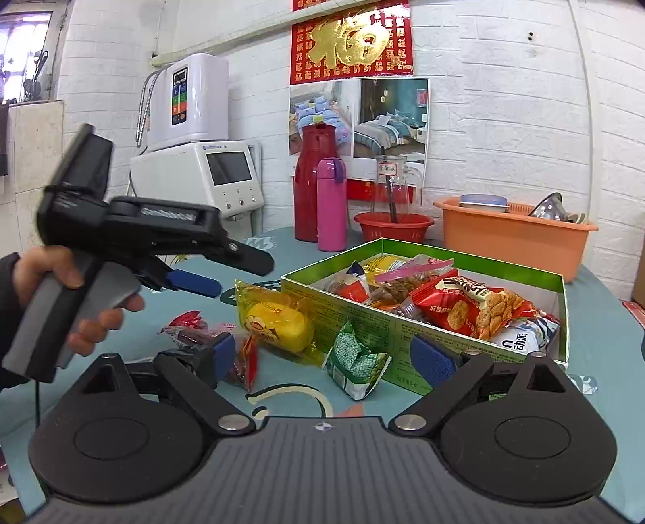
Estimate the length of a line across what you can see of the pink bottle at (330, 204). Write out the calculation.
Actual size ≈ 6.0 cm
Endpoints: (317, 204), (346, 204)
Apparent size = 346 - 317 = 29 px
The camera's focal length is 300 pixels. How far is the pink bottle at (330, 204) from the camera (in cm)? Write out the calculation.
Distance from the camera = focal length × actual size / apparent size = 300 × 6.0 / 29 = 62.1 cm
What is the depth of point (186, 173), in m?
0.74
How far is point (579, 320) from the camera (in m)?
0.30
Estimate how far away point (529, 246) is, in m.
0.41
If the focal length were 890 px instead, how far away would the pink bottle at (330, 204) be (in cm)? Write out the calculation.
Distance from the camera = focal length × actual size / apparent size = 890 × 6.0 / 29 = 184.1 cm
